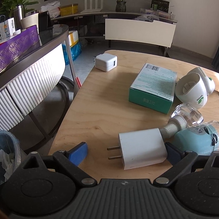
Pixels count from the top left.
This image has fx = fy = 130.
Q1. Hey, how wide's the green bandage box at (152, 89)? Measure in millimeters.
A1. 67mm

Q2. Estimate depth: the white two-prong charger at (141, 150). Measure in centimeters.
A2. 12.4cm

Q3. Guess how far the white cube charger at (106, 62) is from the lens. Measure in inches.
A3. 9.7in

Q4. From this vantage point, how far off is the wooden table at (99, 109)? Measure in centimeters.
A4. 19.5cm

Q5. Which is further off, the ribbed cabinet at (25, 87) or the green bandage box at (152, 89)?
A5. the ribbed cabinet

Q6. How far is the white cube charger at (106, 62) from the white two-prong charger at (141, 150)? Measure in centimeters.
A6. 19.9cm

